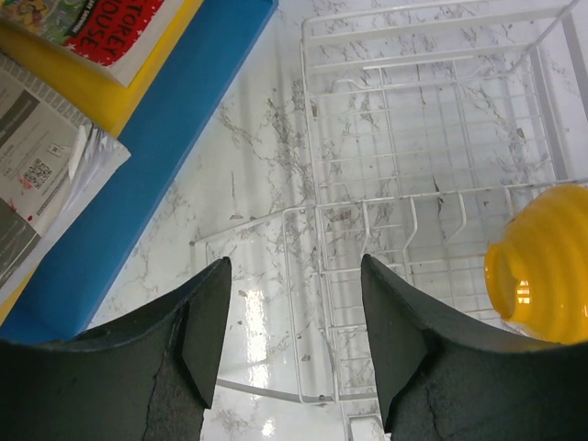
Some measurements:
pixel 292,117 camera distance = 455 millimetres.
pixel 80,163 camera distance = 281 millimetres.
pixel 372,380 camera distance = 400 millimetres.
pixel 63,289 camera distance = 428 millimetres.
